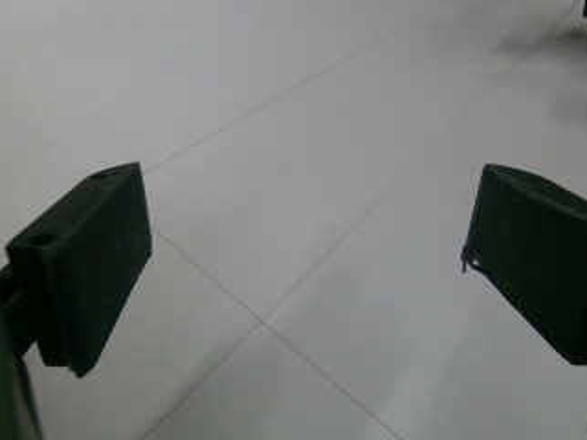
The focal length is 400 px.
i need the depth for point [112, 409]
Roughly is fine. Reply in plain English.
I'd estimate 118 mm.
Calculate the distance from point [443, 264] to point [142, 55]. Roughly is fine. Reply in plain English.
Straight line: 223 mm.
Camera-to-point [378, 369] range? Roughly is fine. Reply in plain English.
139 mm from the camera.
